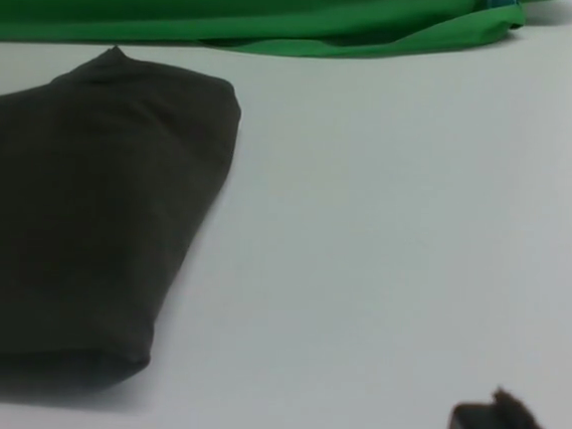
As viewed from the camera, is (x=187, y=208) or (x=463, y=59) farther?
(x=463, y=59)

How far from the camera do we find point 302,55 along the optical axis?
2.097 feet

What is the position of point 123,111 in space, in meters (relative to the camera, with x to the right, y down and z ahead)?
(-0.087, -0.056, 0.487)

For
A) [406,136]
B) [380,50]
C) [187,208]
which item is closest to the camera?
[187,208]

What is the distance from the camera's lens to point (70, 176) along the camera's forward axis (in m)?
0.441

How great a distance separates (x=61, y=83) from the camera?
52.8 centimetres

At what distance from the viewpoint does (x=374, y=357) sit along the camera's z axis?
374 millimetres

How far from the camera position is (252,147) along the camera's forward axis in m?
0.525

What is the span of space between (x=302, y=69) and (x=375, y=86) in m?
0.056

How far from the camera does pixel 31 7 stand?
0.668 metres

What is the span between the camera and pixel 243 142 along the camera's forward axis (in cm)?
53.1

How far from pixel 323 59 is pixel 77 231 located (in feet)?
0.920

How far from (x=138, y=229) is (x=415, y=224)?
0.462 feet

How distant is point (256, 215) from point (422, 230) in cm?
8.4

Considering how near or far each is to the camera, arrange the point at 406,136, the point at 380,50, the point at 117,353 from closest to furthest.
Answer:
the point at 117,353 → the point at 406,136 → the point at 380,50

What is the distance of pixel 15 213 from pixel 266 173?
142 mm

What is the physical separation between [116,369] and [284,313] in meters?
0.079

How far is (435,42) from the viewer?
0.640m

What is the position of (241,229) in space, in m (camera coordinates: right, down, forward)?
(-0.022, 0.008, 0.455)

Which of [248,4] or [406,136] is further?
[248,4]

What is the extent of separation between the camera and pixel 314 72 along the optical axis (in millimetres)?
613

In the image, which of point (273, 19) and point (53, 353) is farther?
point (273, 19)

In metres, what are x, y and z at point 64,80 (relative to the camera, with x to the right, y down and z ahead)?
(-0.129, -0.078, 0.531)
